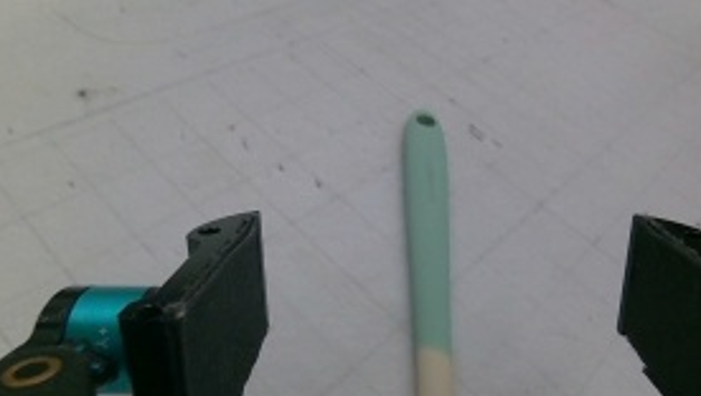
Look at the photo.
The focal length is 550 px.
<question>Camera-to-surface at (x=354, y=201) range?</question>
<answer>18.8 cm</answer>
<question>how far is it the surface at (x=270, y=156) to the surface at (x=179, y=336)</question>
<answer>13.2 cm</answer>
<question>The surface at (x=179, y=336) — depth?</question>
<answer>6.8 cm</answer>
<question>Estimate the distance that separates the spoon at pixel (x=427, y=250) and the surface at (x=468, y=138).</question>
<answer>6.7 cm</answer>
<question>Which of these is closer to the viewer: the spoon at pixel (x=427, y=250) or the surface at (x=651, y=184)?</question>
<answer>The spoon at pixel (x=427, y=250)</answer>
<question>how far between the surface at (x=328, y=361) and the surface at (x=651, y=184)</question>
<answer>15.9 cm</answer>
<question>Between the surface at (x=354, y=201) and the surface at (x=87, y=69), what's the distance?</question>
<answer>11.3 cm</answer>
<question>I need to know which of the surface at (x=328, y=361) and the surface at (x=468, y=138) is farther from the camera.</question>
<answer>The surface at (x=468, y=138)</answer>
